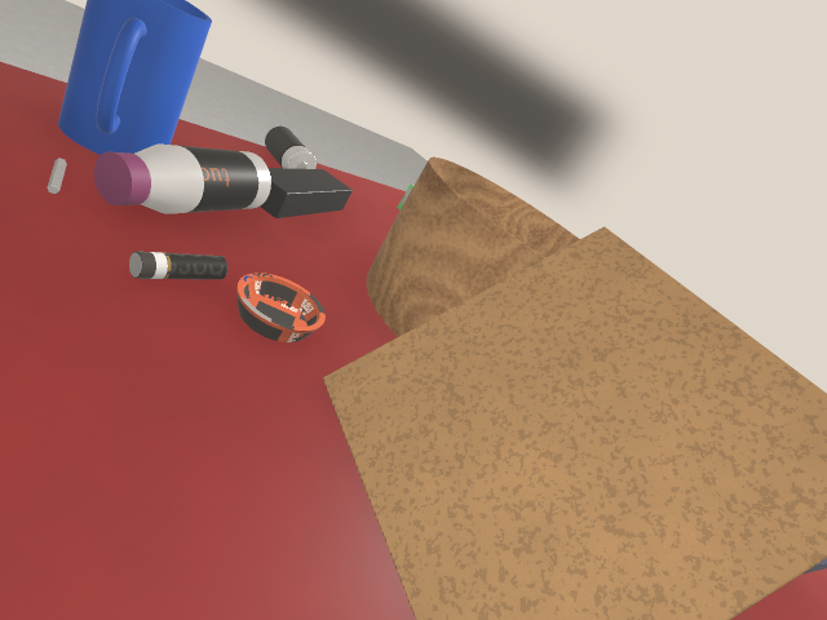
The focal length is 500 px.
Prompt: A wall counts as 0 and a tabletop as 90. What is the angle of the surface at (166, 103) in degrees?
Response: 0°.

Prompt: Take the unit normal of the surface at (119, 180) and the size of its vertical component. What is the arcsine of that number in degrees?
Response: 0°.

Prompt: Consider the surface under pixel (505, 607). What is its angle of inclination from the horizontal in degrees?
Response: 50°.

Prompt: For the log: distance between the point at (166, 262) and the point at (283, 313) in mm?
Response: 70mm.

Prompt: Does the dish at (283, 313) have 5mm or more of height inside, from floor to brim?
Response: Yep.

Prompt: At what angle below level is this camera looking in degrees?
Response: 23°.

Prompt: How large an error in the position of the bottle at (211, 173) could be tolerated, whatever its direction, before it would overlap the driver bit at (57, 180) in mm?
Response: 18mm.

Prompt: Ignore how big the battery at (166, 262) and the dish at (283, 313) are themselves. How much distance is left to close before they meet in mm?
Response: 12mm.

